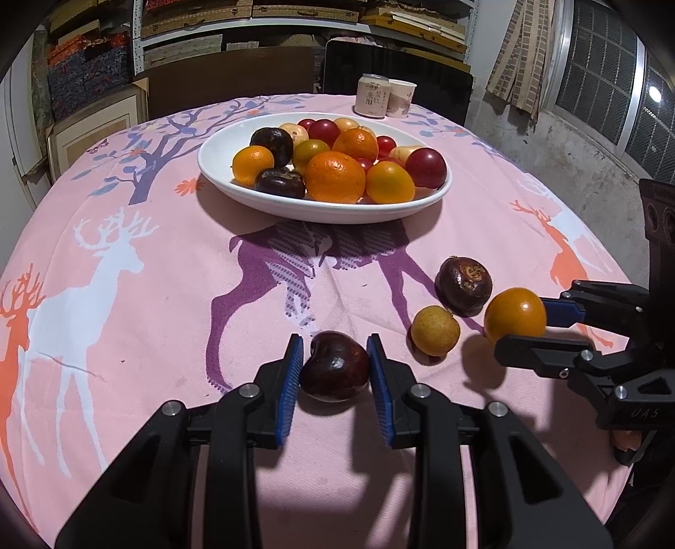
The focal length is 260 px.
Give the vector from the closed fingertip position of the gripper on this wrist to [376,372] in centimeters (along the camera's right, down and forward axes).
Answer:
(1.6, 0.1, -3.8)

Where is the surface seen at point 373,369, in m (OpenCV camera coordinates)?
(0.016, 0.037, 0.101)

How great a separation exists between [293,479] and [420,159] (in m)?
0.239

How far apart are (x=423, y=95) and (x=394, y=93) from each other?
108.8 cm

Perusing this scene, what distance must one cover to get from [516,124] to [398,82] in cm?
127.0

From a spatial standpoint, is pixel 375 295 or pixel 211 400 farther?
pixel 375 295

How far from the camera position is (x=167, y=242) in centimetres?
17.0

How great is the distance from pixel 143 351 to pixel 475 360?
7.77 inches

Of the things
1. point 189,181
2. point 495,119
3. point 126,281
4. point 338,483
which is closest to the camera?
point 338,483

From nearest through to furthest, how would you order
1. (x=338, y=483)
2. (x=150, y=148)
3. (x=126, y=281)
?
(x=338, y=483) < (x=126, y=281) < (x=150, y=148)

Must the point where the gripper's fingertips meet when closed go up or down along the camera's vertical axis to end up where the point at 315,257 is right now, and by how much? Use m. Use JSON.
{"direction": "up", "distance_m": 0.049}

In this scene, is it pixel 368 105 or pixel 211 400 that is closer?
pixel 211 400

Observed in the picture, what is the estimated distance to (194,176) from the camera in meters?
0.231

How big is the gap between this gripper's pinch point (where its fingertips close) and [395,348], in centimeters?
3.7

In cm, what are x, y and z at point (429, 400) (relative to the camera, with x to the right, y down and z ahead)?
(3.0, 3.8, 7.2)

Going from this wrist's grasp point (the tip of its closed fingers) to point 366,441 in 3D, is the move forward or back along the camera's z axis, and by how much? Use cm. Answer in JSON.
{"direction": "back", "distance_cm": 2.5}

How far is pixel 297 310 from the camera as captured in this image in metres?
0.149

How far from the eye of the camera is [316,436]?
0.344ft

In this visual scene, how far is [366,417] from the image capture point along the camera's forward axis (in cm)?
11.4

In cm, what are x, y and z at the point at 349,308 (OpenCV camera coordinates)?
(0.9, 1.8, 15.4)

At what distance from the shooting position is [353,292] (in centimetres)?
16.2

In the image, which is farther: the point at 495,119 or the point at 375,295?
the point at 495,119

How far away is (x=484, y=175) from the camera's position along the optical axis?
12.40 inches

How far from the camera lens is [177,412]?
0.062 meters

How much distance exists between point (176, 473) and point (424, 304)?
15.9 cm

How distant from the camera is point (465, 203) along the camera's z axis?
0.826 ft

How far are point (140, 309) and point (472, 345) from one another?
0.698ft
